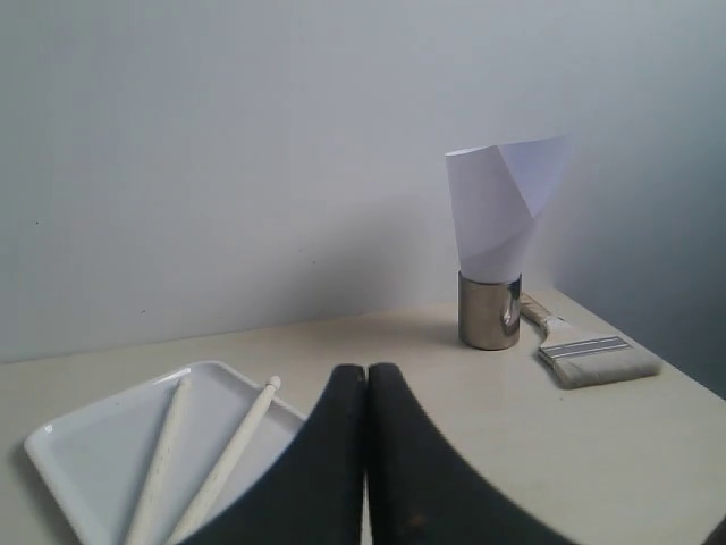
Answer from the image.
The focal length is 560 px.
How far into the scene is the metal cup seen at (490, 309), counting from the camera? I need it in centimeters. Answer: It's roughly 60.6 centimeters from the lens.
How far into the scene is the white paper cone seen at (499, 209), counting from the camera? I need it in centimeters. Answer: It's roughly 54.0 centimeters from the lens.
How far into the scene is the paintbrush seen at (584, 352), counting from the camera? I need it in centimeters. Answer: It's roughly 58.3 centimeters from the lens.
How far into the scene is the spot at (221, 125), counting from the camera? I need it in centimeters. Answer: It's roughly 61.2 centimeters from the lens.
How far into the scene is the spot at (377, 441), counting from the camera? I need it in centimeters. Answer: It's roughly 9.2 centimeters from the lens.
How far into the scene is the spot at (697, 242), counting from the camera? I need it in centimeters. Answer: It's roughly 78.6 centimeters from the lens.
